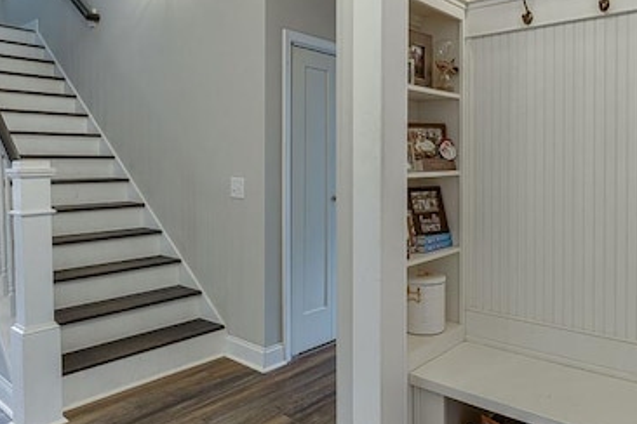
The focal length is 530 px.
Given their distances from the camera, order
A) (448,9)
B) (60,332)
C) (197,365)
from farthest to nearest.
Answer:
(197,365) > (60,332) > (448,9)

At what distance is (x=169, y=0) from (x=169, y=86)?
0.57 meters

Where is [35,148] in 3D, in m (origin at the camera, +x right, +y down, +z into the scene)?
(-2.04, -0.48, 4.05)

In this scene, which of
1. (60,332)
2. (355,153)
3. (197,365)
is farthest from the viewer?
(197,365)

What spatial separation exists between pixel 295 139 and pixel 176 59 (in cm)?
105

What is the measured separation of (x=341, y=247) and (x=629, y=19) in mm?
1246

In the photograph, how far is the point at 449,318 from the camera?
2211mm

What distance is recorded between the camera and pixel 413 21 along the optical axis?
6.91ft

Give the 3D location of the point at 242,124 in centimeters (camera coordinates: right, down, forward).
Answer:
(-43, -52, 311)

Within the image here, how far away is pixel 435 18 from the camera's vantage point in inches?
81.3

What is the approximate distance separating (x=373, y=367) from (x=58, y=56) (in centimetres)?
448

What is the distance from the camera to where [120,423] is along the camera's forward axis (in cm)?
261

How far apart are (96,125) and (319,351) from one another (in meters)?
2.59

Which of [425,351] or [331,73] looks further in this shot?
[331,73]

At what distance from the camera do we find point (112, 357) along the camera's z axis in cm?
290

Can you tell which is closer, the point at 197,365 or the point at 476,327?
the point at 476,327

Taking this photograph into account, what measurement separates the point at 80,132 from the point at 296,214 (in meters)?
2.22

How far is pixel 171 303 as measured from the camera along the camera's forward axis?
3352 mm

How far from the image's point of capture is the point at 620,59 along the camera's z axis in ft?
5.54

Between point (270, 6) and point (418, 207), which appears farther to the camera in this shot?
point (270, 6)

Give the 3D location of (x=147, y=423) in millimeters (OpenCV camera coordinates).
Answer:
(-765, 952, 2596)

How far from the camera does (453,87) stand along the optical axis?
210 centimetres

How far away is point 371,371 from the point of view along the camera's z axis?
1.58m
